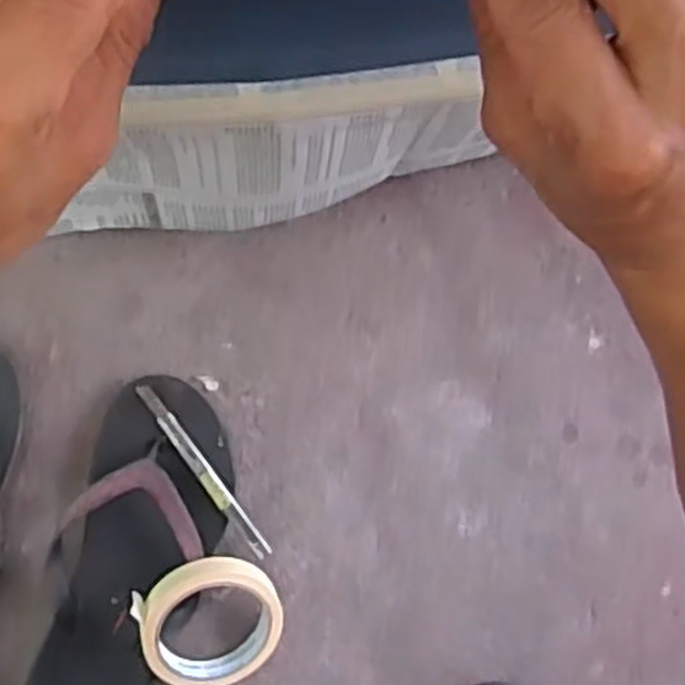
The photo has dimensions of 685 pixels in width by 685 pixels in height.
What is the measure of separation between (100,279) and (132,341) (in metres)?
0.048

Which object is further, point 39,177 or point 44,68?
point 39,177

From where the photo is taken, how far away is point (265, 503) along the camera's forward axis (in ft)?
2.071

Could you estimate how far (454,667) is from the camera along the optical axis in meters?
0.642

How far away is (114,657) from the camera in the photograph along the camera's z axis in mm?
601

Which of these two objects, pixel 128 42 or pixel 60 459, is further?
pixel 60 459

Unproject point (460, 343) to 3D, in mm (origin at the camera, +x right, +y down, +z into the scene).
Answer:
(87, 2, 647)

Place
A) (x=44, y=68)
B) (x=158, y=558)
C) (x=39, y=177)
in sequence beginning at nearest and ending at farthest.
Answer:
(x=44, y=68) < (x=39, y=177) < (x=158, y=558)

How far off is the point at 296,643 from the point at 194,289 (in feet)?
0.887

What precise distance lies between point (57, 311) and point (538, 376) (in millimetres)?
352

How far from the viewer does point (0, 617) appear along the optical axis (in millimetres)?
604

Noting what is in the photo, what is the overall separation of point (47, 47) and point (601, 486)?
551mm

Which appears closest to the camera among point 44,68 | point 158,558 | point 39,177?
point 44,68

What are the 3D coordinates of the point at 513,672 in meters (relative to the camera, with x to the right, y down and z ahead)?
(0.129, 0.249, 0.644)

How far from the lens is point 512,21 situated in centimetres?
23.2

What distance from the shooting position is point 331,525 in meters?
0.638

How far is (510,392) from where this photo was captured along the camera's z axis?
0.651 m

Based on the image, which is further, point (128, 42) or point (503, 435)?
point (503, 435)

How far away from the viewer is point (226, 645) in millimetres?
626

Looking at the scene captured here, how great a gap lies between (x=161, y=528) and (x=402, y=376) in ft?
0.668

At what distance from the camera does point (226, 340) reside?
628mm

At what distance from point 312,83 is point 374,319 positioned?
0.240 m

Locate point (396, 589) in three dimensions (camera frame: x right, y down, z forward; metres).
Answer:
(0.040, 0.185, 0.641)
